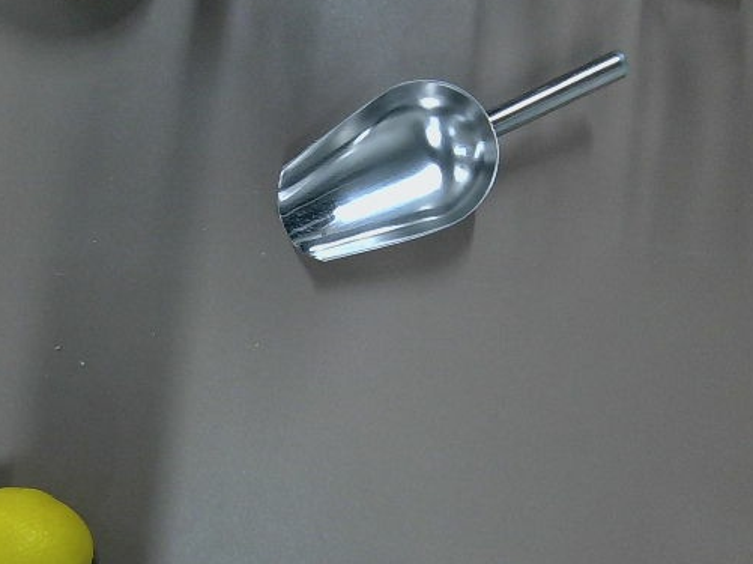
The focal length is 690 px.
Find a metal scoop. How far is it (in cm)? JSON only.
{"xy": [406, 167], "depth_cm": 46.6}
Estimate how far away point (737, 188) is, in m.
0.502
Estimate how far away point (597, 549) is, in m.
0.487
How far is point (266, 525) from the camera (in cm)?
47.5
